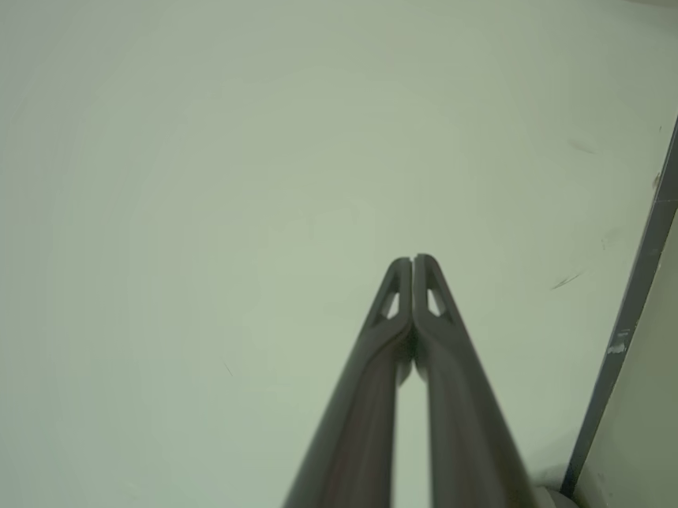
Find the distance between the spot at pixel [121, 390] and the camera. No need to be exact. about 0.79 m
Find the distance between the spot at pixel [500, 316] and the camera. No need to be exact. about 0.70 m
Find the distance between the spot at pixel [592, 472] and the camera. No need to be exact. about 0.95 m
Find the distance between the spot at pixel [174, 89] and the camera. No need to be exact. about 0.48 m
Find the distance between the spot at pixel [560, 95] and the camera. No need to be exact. about 0.47 m
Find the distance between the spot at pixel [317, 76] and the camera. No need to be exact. about 0.47 m
